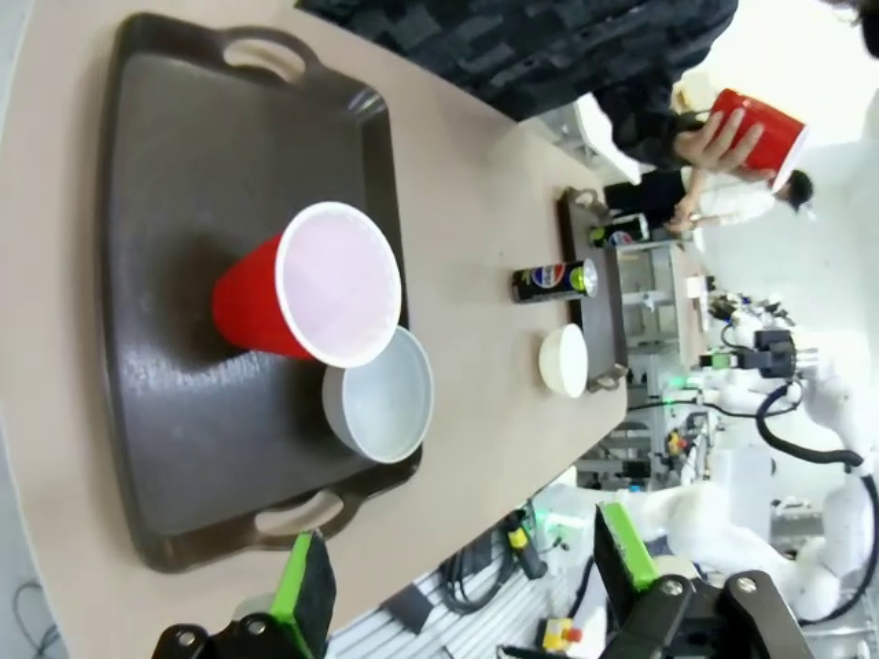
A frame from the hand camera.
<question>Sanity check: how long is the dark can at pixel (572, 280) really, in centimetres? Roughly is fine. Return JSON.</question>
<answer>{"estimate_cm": 12}</answer>
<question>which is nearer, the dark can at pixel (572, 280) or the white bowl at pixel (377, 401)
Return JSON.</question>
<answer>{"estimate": "white bowl"}</answer>
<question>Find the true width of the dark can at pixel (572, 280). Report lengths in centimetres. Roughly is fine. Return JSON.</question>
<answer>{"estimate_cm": 5}</answer>
